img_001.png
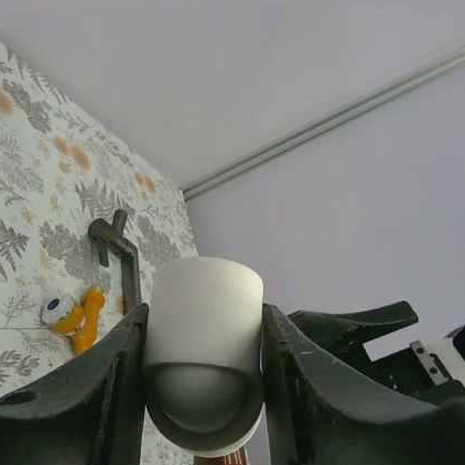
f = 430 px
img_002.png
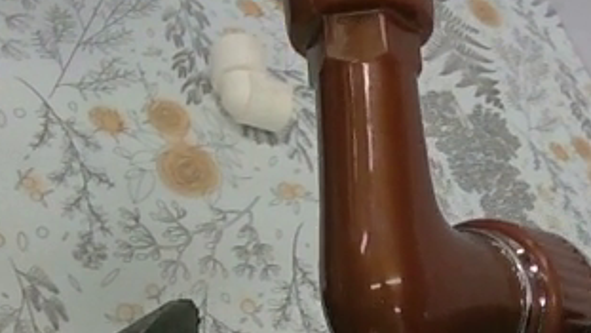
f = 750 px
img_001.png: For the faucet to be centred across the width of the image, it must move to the right.
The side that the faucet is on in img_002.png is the right.
